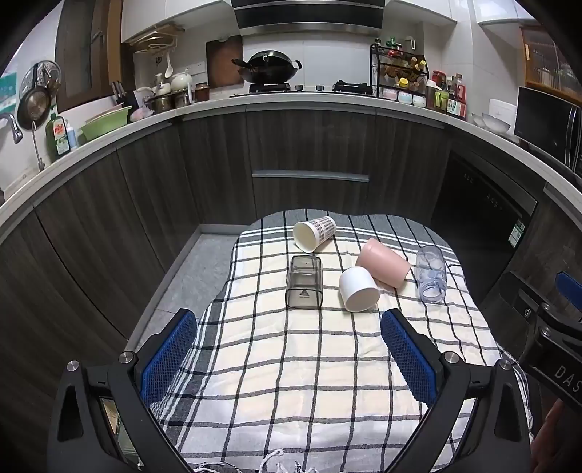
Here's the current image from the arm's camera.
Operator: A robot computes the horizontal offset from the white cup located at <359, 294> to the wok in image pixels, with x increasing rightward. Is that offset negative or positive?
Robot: Negative
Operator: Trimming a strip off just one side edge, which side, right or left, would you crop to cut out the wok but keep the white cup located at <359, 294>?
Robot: Left
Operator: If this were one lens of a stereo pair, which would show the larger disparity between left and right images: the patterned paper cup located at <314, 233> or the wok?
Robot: The patterned paper cup
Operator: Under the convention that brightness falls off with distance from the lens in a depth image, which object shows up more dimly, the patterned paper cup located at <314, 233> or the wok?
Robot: The wok
